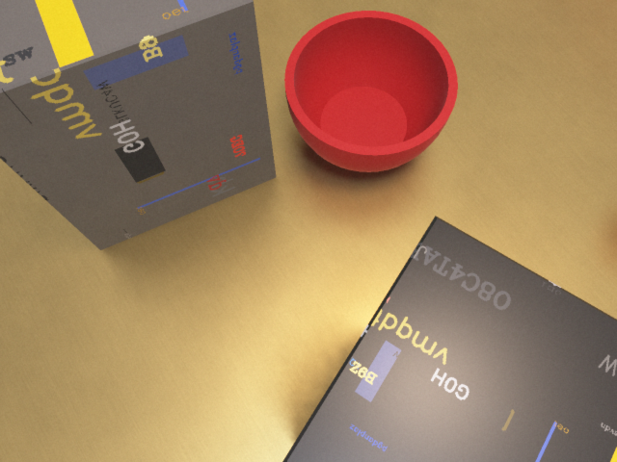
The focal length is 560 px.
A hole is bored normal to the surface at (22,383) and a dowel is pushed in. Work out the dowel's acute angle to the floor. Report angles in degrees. 90
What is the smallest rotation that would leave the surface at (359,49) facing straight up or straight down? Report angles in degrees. 72
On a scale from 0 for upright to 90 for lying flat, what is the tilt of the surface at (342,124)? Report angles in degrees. 90
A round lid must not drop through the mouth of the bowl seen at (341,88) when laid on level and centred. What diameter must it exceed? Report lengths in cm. 8
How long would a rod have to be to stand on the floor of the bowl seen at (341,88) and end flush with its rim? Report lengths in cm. 4
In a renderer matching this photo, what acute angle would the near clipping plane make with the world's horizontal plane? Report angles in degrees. 21
